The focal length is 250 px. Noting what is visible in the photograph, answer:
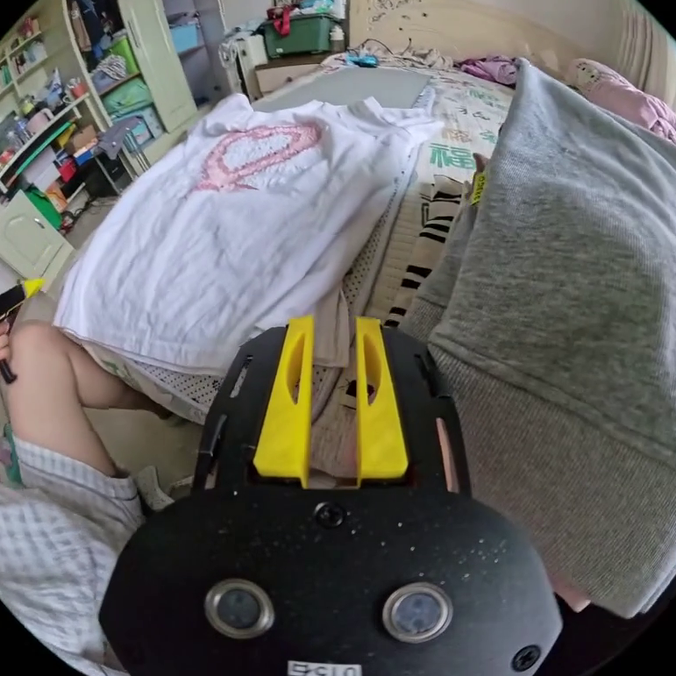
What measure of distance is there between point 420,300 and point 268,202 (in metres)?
0.37

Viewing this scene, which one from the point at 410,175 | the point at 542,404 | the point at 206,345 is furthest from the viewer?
the point at 410,175

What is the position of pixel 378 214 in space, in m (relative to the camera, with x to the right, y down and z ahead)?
(0.080, -0.239, 0.442)

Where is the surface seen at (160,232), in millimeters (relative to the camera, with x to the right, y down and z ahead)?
(-409, -238, 448)

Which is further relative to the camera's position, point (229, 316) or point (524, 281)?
point (229, 316)

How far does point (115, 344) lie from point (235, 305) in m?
0.28

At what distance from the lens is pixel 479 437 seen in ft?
0.47

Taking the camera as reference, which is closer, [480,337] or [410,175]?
[480,337]

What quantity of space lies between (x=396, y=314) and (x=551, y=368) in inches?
9.76

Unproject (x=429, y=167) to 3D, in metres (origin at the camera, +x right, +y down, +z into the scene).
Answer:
(0.234, -0.425, 0.512)

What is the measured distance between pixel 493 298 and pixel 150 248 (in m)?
0.62

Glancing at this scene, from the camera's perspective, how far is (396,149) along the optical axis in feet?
1.76

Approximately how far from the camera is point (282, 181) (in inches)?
17.83

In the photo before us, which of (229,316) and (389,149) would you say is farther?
(389,149)

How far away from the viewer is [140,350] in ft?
1.16

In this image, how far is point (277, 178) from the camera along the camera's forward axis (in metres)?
0.45

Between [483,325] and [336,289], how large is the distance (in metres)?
0.26

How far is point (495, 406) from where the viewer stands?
139 mm

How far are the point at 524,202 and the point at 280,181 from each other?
0.46 meters

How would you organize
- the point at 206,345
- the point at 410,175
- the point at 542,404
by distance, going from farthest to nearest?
the point at 410,175 → the point at 206,345 → the point at 542,404

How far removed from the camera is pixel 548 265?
132mm

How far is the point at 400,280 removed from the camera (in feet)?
1.29

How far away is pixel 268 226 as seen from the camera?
1.357 ft
